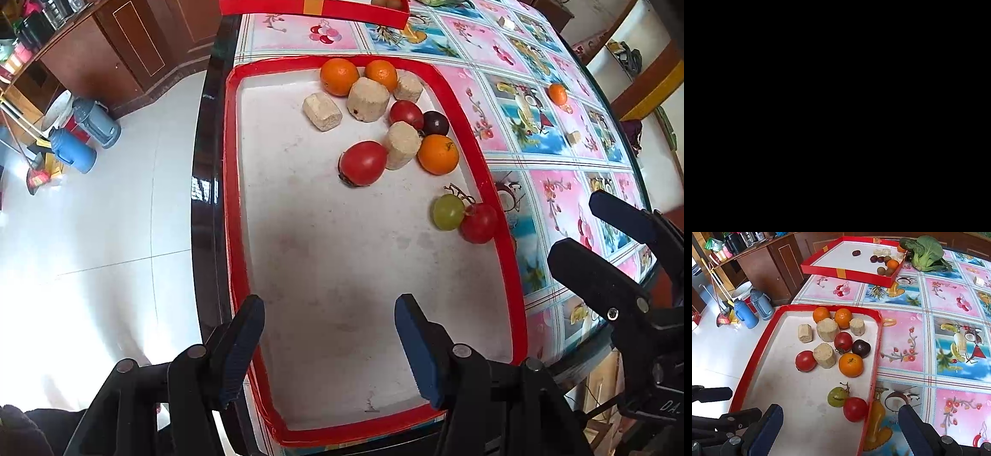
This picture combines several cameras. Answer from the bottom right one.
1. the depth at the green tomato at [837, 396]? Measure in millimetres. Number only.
214
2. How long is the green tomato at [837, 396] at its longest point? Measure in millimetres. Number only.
41
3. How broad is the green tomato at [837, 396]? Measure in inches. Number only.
0.9
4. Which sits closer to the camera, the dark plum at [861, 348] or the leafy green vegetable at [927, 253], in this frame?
dark plum
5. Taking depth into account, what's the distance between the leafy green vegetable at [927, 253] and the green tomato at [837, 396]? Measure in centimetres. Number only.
41.2
